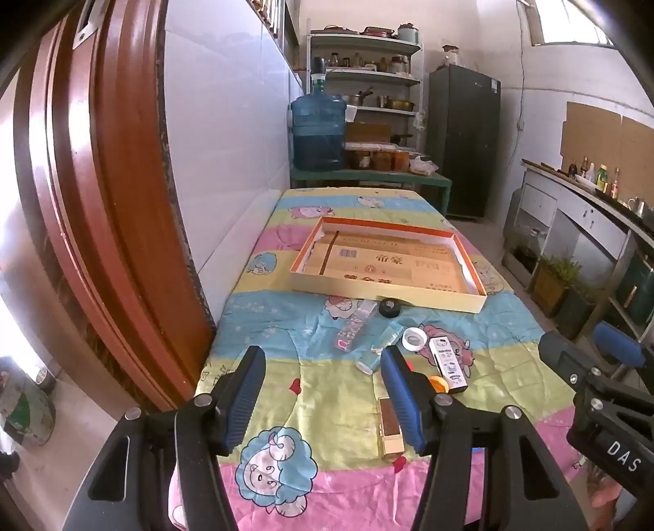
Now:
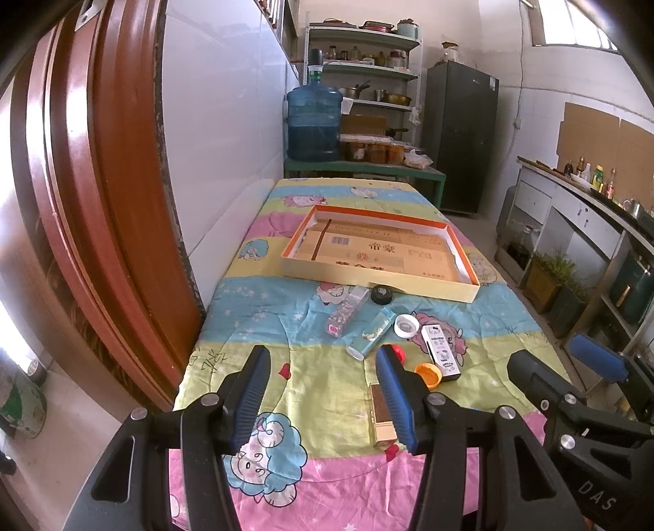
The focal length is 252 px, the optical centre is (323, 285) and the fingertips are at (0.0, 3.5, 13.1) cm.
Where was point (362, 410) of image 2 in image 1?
[371, 424]
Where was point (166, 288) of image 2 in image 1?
[177, 306]
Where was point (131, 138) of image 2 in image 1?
[136, 159]
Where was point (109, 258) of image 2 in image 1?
[119, 277]
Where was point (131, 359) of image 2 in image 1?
[142, 373]
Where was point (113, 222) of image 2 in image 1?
[122, 243]
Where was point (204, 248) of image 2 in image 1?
[213, 264]
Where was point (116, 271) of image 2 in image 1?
[126, 290]
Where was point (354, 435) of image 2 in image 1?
[363, 448]
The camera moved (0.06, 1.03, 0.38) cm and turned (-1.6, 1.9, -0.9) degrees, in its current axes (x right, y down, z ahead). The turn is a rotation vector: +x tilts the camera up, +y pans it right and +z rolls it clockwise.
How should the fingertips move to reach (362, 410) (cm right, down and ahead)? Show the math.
Match in image 1: (371, 424)
Lens distortion: too large to triangulate
Depth by eye: about 21.4 cm
Right of the camera: about 3.7 cm
Down from the camera: about 11.8 cm
From the fingertips = (right, down, depth) - fingertips = (3.7, 11.8, 21.4) - (0.0, 3.5, 13.1) = (3.7, 8.3, 8.3) cm
Between the fingers? no
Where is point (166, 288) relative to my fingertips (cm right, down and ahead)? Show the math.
Match in image 1: (177, 306)
Lens distortion: too large to triangulate
Depth by eye: about 22.9 cm
Right of the camera: about -16.6 cm
Down from the camera: about 0.3 cm
From the fingertips = (right, down, depth) - fingertips = (-16.6, 0.3, 22.9) - (0.0, 3.5, 13.1) = (-16.6, -3.2, 9.8) cm
Between the fingers? no
